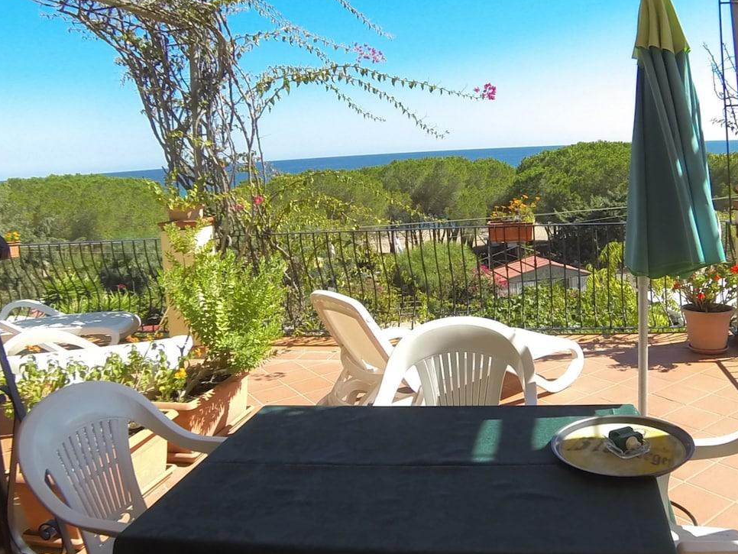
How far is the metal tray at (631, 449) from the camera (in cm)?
178.6
